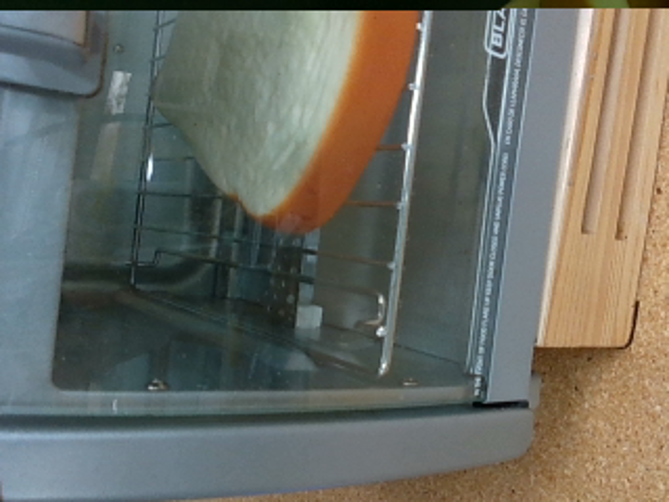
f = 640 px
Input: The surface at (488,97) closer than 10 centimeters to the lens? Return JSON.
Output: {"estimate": false}
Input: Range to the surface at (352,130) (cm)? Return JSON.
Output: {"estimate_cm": 19.3}
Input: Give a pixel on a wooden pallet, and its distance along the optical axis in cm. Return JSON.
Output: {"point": [607, 189], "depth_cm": 24.7}
